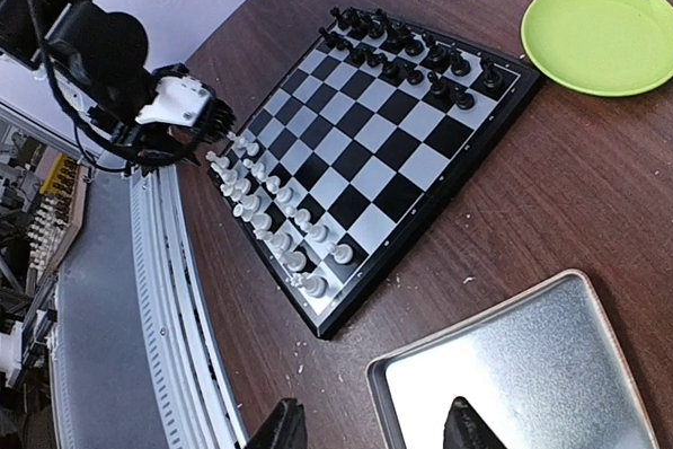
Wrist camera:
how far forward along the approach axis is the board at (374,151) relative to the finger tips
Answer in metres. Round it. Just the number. 0.26
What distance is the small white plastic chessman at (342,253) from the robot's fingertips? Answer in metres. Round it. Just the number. 0.21
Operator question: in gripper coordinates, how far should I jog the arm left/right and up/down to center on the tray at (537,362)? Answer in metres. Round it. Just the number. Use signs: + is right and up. [0.11, -0.09]
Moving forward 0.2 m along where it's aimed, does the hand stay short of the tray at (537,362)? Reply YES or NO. NO.
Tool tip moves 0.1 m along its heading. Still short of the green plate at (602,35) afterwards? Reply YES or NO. YES.
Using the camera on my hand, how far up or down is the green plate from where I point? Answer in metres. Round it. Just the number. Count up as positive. 0.12
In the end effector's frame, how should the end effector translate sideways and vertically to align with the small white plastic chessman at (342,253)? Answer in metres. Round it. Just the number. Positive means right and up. [-0.02, -0.06]
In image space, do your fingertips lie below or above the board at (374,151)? Below.
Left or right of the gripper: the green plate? right
